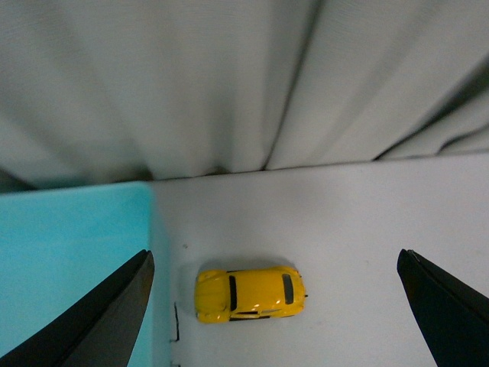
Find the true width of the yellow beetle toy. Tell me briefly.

About 41 millimetres across.

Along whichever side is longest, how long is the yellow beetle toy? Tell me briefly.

Maybe 101 millimetres.

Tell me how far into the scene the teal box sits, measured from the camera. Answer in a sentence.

It's roughly 302 millimetres from the lens.

